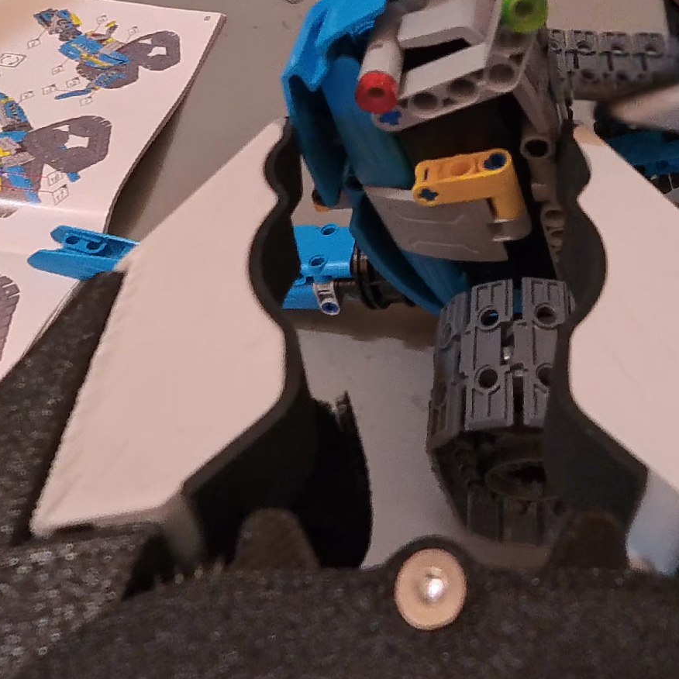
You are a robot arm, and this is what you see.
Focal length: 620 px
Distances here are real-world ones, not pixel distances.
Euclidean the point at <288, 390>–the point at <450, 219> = 0.080 meters
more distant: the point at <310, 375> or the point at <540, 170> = the point at <310, 375>
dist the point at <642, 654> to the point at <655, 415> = 0.026 meters
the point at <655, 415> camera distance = 0.069 meters
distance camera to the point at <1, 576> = 0.068 meters
